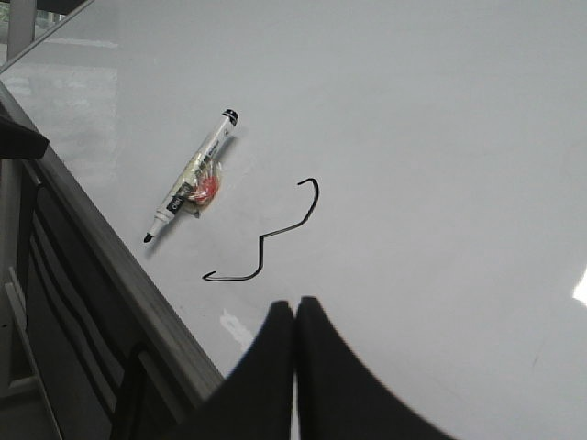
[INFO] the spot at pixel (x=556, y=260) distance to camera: 9.9 inches
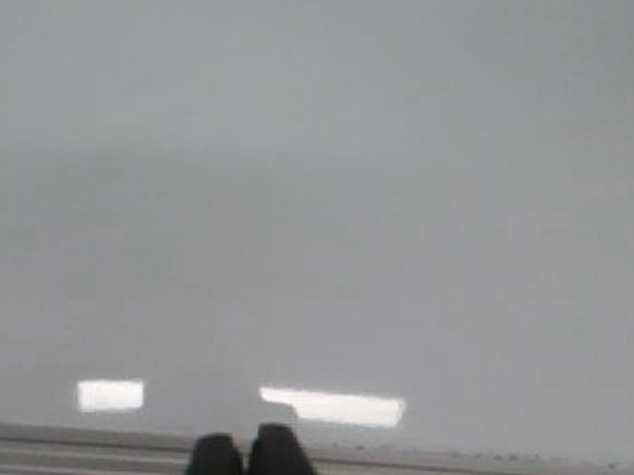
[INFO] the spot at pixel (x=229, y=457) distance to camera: 4.0 inches
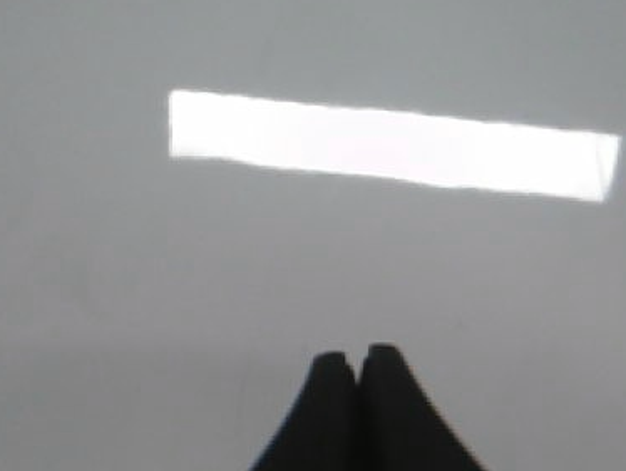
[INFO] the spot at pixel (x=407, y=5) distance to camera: 13.0 inches
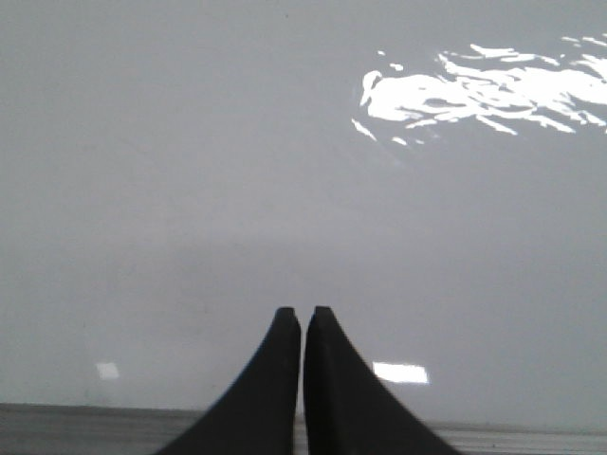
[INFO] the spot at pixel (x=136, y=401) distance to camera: 7.1 inches
